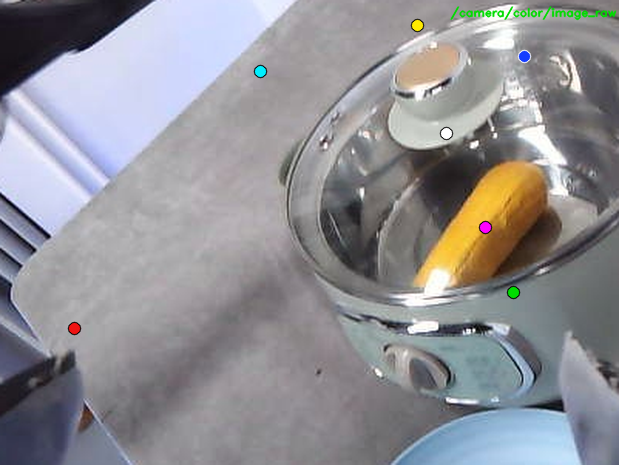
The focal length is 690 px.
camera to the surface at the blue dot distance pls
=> about 46.9 centimeters
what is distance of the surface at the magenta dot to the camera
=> about 42.8 centimeters
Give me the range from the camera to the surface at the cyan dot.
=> about 90.5 centimeters
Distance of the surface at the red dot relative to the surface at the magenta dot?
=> about 46.9 centimeters
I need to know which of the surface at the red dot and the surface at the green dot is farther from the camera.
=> the surface at the red dot
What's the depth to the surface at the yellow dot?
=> about 79.5 centimeters
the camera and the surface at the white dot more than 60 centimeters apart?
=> no
